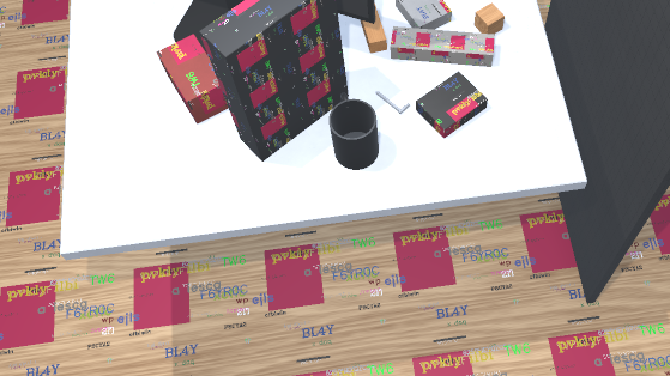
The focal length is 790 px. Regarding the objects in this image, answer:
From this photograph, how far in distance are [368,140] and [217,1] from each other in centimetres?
45.8

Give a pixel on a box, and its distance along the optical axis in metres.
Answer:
(451,104), 1.349 metres

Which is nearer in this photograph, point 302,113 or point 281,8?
point 281,8

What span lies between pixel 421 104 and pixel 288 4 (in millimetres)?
328

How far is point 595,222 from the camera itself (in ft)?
5.640

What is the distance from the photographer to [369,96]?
1.406 meters

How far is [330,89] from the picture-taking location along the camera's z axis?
1.348 m

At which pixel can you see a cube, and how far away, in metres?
[489,19], 1.414 metres

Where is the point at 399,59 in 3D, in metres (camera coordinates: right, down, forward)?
(0.117, -0.233, 1.435)

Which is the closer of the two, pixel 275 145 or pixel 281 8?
pixel 281 8

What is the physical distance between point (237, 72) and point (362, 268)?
925 mm

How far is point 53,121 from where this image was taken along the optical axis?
224.7 cm

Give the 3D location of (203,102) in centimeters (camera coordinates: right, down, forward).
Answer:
(-22.2, -14.5, 136.9)

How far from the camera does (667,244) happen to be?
6.309 feet

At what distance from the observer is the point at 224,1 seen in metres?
1.517

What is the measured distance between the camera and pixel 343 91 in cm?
138.4

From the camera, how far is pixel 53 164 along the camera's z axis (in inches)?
85.99

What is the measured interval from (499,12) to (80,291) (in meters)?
1.235
